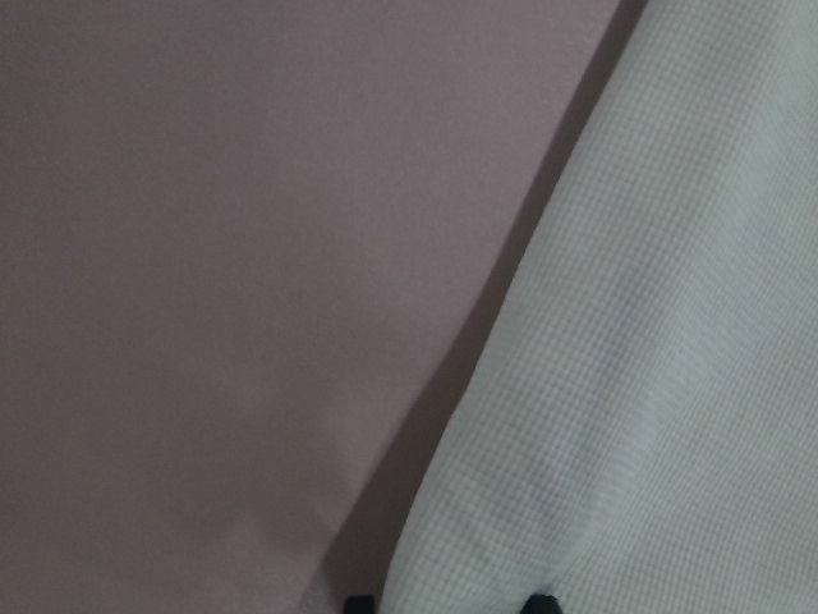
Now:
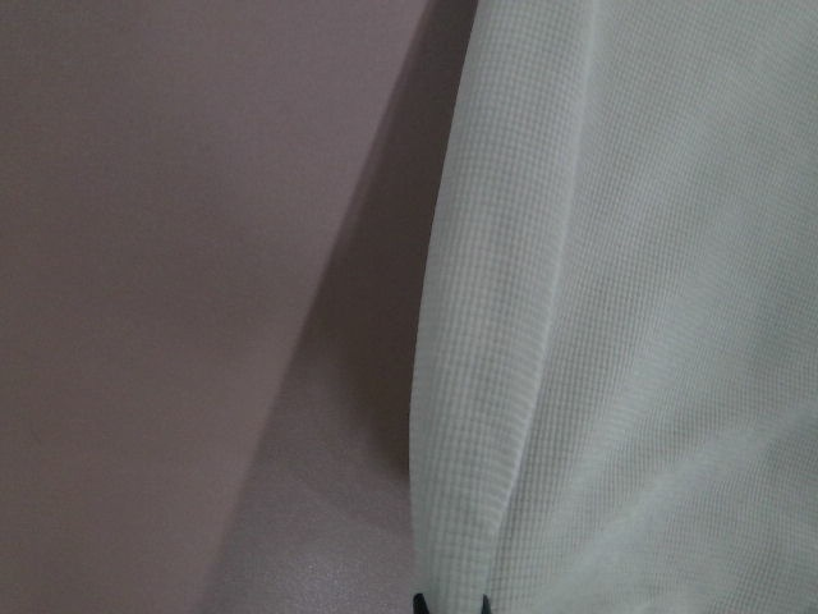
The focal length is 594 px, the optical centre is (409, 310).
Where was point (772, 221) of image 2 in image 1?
out of view
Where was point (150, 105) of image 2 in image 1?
[232, 246]
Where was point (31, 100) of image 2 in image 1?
[95, 240]
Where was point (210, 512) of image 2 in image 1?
out of view
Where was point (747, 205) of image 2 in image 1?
out of view
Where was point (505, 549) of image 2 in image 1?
out of view
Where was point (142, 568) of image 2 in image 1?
out of view
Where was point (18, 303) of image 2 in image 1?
[62, 483]
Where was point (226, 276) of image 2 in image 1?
[309, 452]
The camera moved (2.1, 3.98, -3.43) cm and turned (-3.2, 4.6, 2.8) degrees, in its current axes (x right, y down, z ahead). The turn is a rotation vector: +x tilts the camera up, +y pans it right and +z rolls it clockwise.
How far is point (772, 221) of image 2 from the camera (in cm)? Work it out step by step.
In image 1: out of view, so can't triangulate
Depth by eye ≈ 24.5 cm
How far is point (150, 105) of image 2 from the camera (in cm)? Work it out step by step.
In image 1: (232, 246)
Lens distortion: small
Without the rotation = (232, 246) rotated by (3.2, -4.6, -2.8) degrees = (173, 220)
Parallax in y = 220 - 105 = 115 px
Pixels from centre = 220 - 310 = -90 px
Depth = (focal length · move down - pixels from centre · move ahead) / parallax = (594 · 3.98 - (-90) · (-3.43)) / 115 = (2364.12 - 308.7) / 115 = 2055.42 / 115 = 17.9 cm
